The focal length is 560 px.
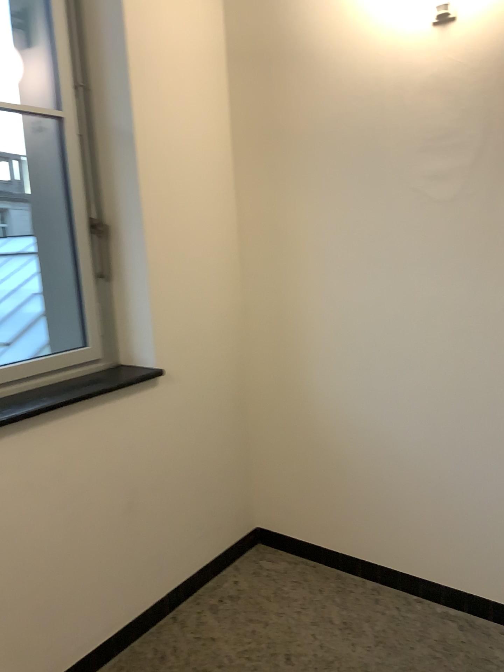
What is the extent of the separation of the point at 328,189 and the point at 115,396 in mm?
1247

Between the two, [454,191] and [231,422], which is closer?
[454,191]

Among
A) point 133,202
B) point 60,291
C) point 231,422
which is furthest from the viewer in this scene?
point 231,422

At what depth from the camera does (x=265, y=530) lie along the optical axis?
2967 mm

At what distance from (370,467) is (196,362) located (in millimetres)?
922

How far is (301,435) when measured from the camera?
2.72 m

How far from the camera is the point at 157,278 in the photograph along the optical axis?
2.34m

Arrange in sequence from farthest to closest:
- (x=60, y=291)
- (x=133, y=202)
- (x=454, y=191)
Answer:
1. (x=60, y=291)
2. (x=133, y=202)
3. (x=454, y=191)

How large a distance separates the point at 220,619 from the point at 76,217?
1.80 m

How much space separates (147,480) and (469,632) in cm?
143

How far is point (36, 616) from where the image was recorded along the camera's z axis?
6.38 ft

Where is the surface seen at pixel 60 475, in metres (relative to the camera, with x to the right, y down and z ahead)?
(-0.68, 0.52, 1.99)

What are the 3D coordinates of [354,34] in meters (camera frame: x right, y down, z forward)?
(0.41, -1.18, 2.23)

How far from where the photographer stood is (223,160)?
8.78 ft

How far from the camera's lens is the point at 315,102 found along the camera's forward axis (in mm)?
2387

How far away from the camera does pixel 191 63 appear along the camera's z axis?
2445 mm

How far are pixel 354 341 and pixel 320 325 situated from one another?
0.59 feet

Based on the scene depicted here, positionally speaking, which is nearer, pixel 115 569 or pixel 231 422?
pixel 115 569

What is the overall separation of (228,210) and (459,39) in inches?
47.6

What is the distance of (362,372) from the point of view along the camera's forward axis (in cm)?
247

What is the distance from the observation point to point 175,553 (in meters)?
2.54

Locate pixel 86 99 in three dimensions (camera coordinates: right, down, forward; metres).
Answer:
(-0.68, -0.95, 2.31)
